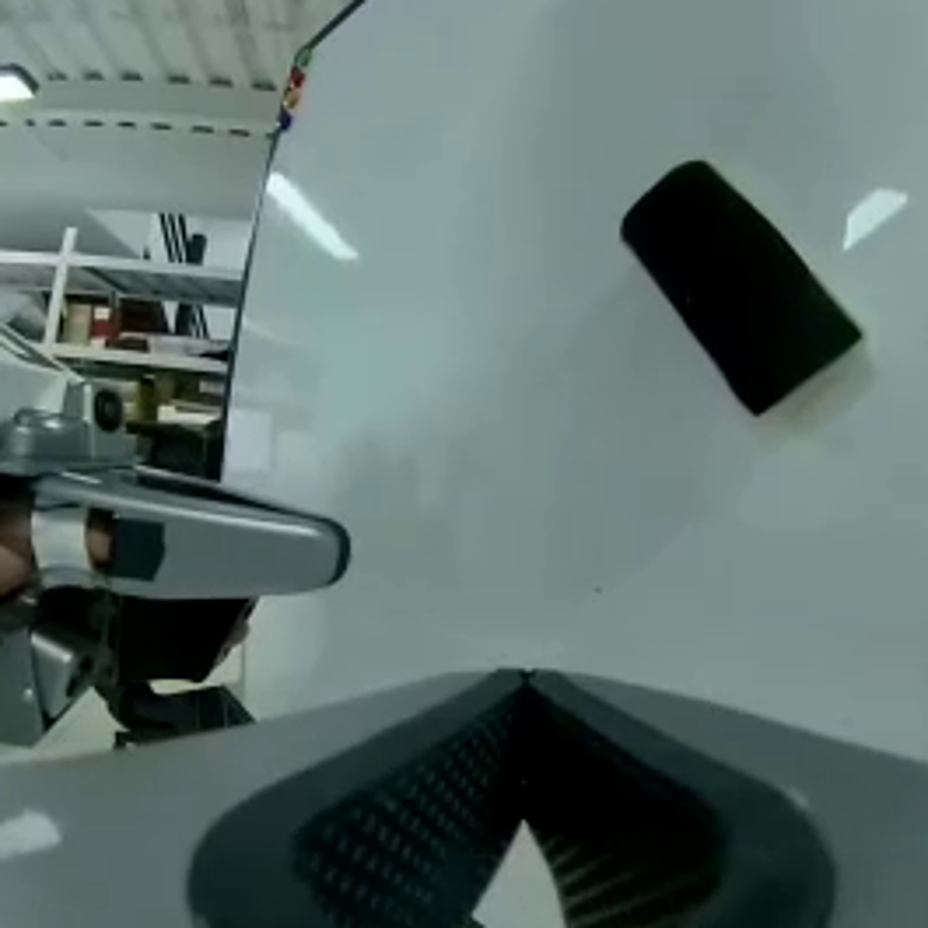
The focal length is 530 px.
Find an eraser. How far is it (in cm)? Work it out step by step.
Pixel: (740, 288)
Opposite edges: (683, 325), (785, 240)
Apparent size = sqrt((785 - 683)^2 + (325 - 240)^2) = 133 px
Physical size: about 5.8 cm
Distance from the camera = focal length * physical size / apparent size = 530 * 5.8 / 133 = 23.1 cm
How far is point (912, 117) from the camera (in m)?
0.191
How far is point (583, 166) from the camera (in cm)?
30.6
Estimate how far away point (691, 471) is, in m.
0.237
